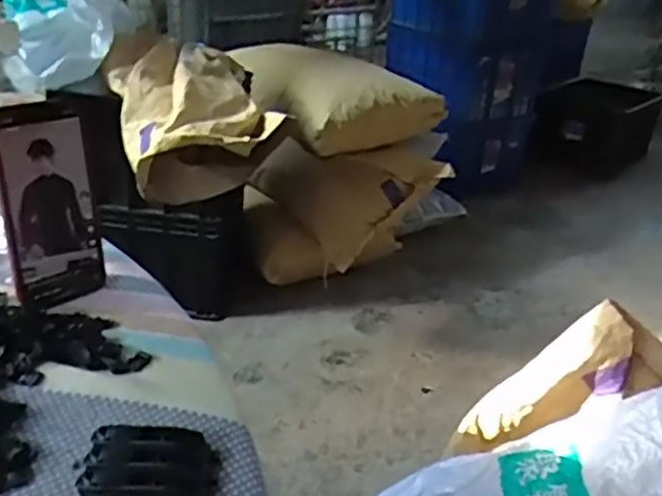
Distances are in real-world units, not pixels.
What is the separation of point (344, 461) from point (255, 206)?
1.014 meters

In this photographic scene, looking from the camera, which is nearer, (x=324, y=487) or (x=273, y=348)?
(x=324, y=487)

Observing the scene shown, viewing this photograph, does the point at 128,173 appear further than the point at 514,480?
Yes

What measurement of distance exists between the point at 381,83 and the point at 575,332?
1.353m

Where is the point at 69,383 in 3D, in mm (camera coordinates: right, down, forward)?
(-179, 93, 472)

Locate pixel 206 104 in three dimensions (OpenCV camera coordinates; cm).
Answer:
(-31.8, -36.9, 178.1)

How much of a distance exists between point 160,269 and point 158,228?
0.189 meters

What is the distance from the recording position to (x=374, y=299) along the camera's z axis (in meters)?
2.174

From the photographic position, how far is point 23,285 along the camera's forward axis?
0.548 metres

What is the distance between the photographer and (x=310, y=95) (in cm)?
215.4

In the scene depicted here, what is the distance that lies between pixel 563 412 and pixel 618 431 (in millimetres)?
167

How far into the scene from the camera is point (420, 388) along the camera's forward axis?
72.77 inches

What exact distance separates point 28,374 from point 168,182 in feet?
4.048

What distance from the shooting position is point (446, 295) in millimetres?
2286

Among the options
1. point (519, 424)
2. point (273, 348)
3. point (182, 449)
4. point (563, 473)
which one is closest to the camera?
point (182, 449)

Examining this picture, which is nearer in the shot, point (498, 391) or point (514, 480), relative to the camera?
point (514, 480)

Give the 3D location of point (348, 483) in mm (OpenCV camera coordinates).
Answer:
(36, 501, 1498)

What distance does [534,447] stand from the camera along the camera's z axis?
1061 mm

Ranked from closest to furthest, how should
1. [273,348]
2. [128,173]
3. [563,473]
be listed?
[563,473]
[128,173]
[273,348]

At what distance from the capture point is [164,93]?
5.696 feet

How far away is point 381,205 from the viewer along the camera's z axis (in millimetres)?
2212

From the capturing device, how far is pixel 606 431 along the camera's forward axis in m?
1.003

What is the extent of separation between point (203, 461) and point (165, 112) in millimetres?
1446
